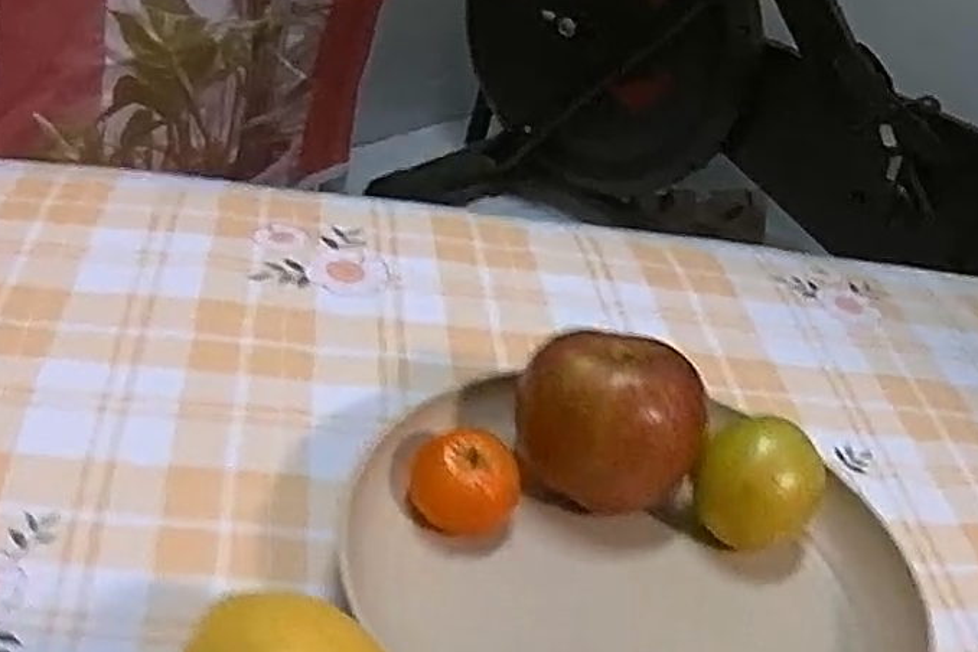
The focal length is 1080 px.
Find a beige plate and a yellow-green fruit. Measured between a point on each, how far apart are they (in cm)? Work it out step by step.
Beige plate: pixel (802, 651), depth ≈ 34.4 cm
Yellow-green fruit: pixel (762, 482), depth ≈ 35.3 cm
Gap across the image ≈ 5.8 cm
Depth gap = 35.3 − 34.4 = 0.9 cm
Total distance = √(gap across the image² + depth gap²) = √(5.8² + 0.9²) = 5.9 cm
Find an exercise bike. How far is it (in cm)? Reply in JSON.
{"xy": [625, 58], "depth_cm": 138.3}
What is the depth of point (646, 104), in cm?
141.1
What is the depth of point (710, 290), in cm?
52.8
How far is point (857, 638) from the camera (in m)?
0.346
